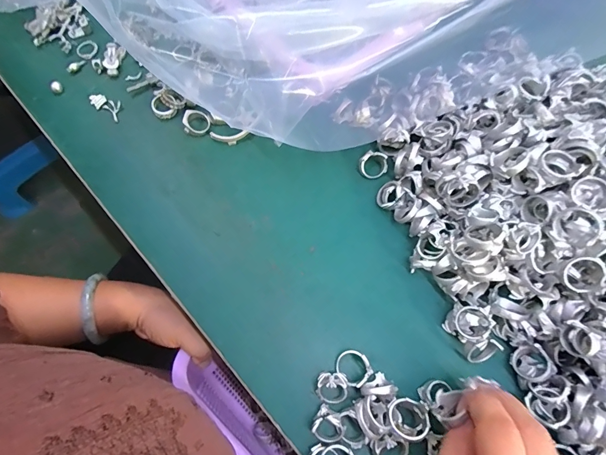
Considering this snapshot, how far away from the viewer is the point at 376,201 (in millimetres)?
315

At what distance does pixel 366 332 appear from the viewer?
0.281m

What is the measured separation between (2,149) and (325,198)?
3.821 ft

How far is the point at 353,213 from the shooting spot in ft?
1.019

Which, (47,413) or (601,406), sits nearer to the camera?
(47,413)

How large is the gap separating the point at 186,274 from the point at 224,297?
36 mm

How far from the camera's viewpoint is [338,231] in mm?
304

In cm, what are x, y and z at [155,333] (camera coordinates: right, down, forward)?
(-13.7, 9.8, 31.4)

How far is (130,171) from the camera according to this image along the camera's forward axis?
11.61 inches

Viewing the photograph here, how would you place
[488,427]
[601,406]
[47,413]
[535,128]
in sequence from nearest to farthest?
[47,413] → [488,427] → [601,406] → [535,128]

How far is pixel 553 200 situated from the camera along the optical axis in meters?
0.268

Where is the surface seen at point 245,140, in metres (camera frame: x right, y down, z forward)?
(-0.054, -0.080, 0.320)

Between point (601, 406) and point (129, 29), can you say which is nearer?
point (601, 406)

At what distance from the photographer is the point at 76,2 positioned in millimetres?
336

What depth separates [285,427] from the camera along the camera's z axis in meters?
0.256

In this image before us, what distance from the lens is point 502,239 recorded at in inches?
10.17

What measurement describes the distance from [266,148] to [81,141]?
0.545 feet

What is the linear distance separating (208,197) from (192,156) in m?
0.045

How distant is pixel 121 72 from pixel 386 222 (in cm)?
28.4

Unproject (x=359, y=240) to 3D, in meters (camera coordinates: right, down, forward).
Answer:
(0.047, 0.011, 0.304)

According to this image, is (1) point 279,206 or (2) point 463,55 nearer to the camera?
(1) point 279,206

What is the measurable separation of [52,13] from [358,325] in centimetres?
40.2

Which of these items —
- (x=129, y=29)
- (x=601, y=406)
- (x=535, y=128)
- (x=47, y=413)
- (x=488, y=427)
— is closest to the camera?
(x=47, y=413)
